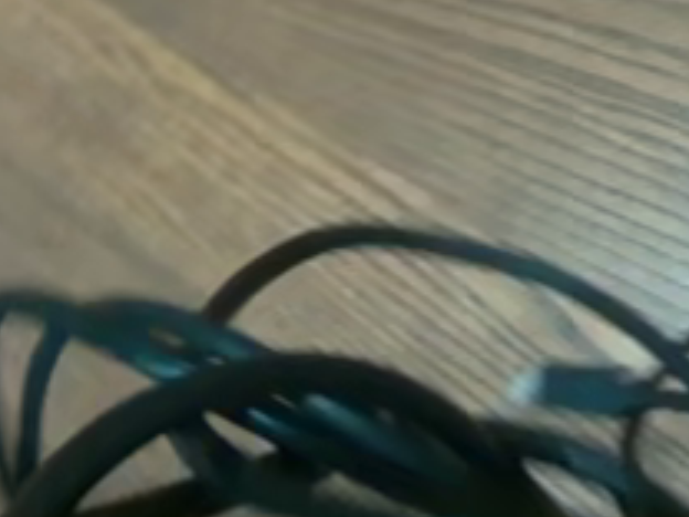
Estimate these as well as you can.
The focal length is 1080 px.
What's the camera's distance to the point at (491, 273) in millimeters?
365 mm
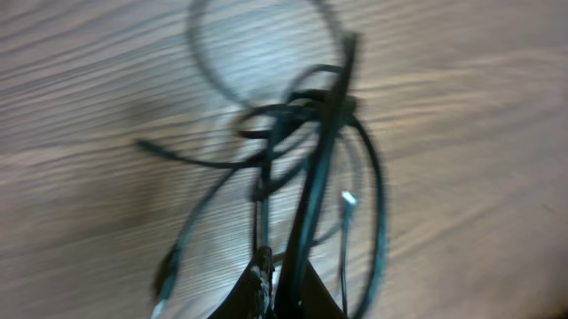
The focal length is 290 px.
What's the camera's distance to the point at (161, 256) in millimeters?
252 mm
